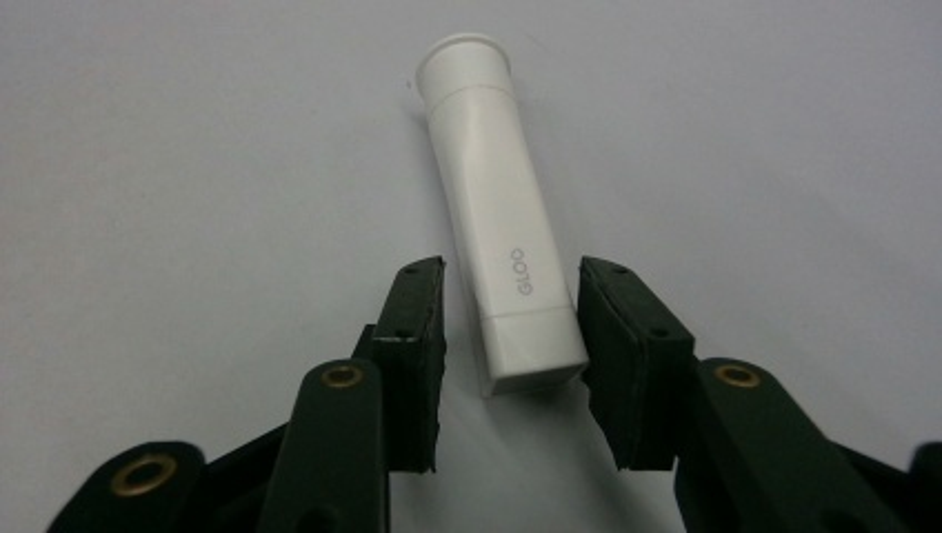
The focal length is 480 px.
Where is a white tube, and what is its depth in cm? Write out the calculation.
Location: (496, 209)
Opposite edges: (451, 221), (542, 199)
Apparent span = sqrt((542 - 451)**2 + (221 - 199)**2) = 94 px
Physical span ~ 1.8 cm
Distance from the camera = focal length * physical span / apparent span = 480 * 1.8 / 94 = 9.2 cm
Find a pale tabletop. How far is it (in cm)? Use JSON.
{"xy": [167, 167], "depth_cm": 13.3}
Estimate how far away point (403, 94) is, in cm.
15.0
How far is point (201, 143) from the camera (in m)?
0.138
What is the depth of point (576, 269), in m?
0.114
